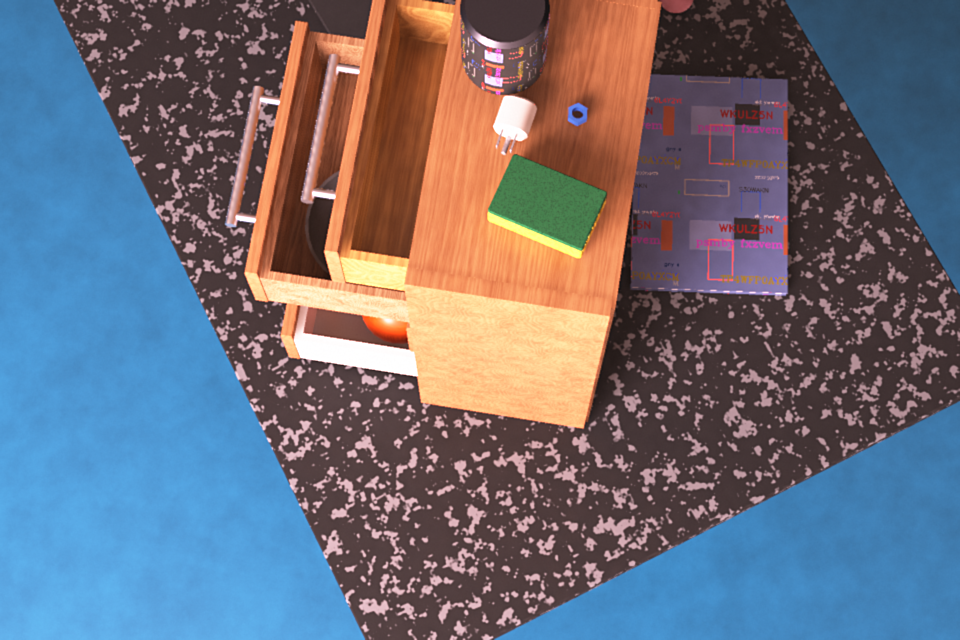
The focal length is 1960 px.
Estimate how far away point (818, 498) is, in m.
2.799
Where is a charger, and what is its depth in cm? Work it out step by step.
Location: (514, 120)
Edge pixels: (502, 153), (522, 97)
Size in pixels = √((522 - 502)² + (153 - 97)²) = 59 px
Real size ≈ 5.0 cm
Distance = focal length × real size / size in pixels = 1960 × 5.0 / 59 = 166.1 cm
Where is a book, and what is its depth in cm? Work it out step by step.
Location: (711, 187)
Edge pixels: (707, 292), (715, 77)
Size in pixels = √((715 - 707)² + (292 - 77)²) = 215 px
Real size ≈ 25.0 cm
Distance = focal length × real size / size in pixels = 1960 × 25.0 / 215 = 227.9 cm
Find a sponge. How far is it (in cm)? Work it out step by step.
Location: (547, 205)
Edge pixels: (499, 186), (594, 225)
Size in pixels = √((594 - 499)² + (225 - 186)²) = 103 px
Real size ≈ 8.7 cm
Distance = focal length × real size / size in pixels = 1960 × 8.7 / 103 = 165.6 cm
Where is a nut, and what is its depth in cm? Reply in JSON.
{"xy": [576, 120], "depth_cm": 169.0}
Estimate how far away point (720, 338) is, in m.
2.124
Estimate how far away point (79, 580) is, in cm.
277.2
